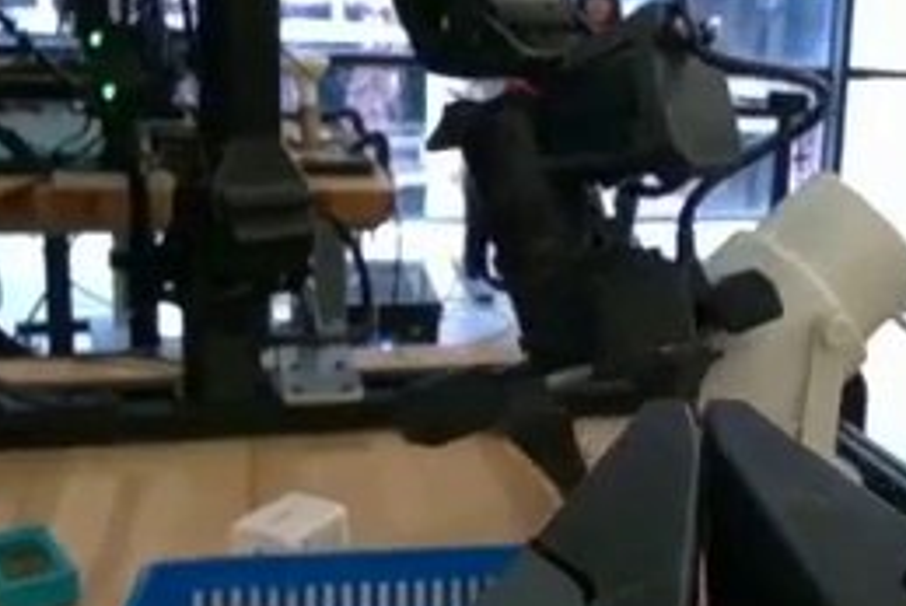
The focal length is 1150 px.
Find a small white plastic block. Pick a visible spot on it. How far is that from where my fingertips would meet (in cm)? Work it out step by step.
Where the fingertips would meet: pixel (719, 460), depth: about 10.9 cm
Small white plastic block: pixel (302, 523), depth: about 54.2 cm
Ahead = object depth - fingertip depth = 54.2 - 10.9 = 43.3 cm
Right of the fingertips: about -15.6 cm
Down from the fingertips: about 10.4 cm
Straight-line distance = sqrt(ahead^2 + right^2 + down^2) = sqrt(43.3^2 + (-15.6)^2 + 10.4^2) = 47.2 cm
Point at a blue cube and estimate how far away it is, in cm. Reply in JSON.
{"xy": [22, 562], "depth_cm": 53.1}
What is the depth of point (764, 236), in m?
0.63
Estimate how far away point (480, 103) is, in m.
0.53
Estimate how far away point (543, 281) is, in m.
0.51
